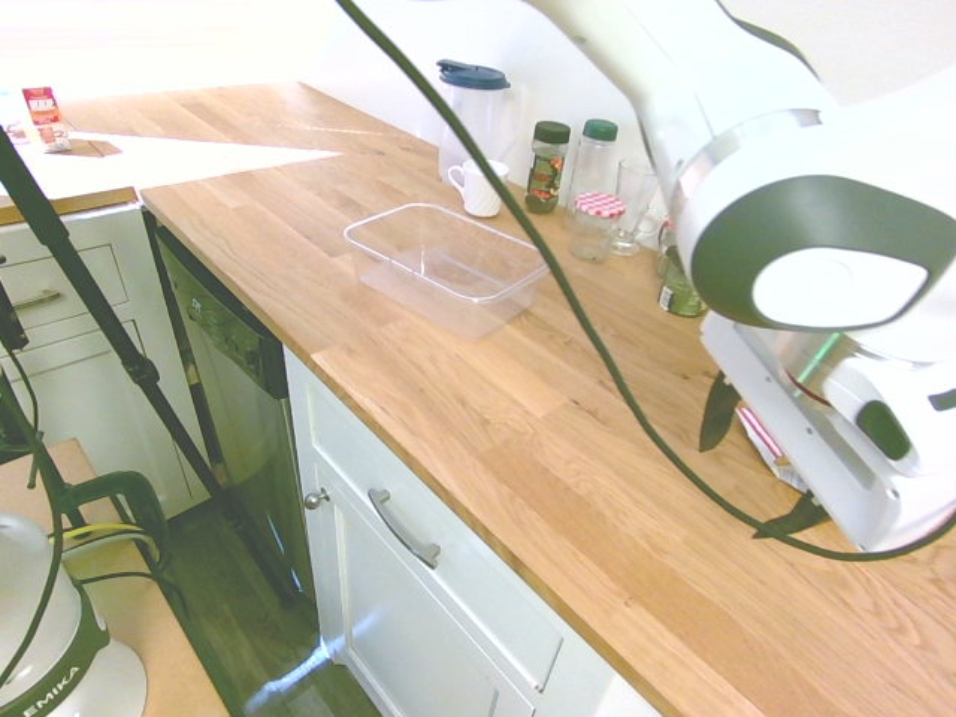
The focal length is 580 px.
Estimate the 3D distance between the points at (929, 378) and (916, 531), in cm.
8.9
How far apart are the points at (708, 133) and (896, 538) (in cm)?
25.0
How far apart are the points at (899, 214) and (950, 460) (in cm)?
14.3
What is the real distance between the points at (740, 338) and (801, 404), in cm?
6.6
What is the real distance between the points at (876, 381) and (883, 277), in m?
0.09
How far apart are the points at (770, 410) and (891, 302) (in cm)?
16.5
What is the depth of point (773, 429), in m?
0.41
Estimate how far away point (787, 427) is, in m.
0.40
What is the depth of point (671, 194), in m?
0.31
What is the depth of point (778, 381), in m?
0.40
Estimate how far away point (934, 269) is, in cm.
24.7
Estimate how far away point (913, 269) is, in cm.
24.5
